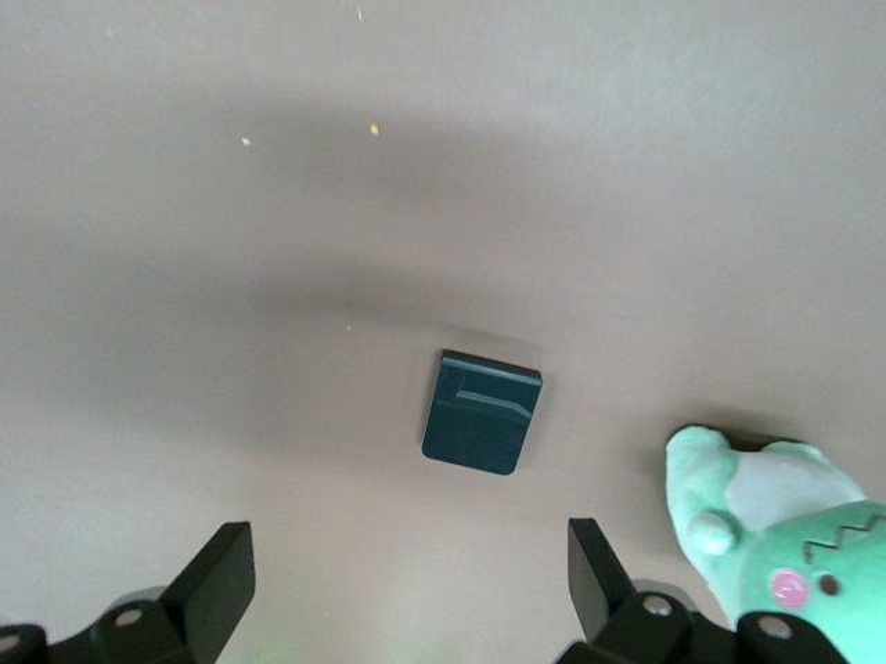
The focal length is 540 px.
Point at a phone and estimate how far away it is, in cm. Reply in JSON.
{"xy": [482, 414], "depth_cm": 37.1}
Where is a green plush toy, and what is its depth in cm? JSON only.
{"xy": [784, 526], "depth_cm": 26.1}
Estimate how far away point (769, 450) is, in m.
0.357
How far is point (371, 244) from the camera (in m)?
0.348
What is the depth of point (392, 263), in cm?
35.1
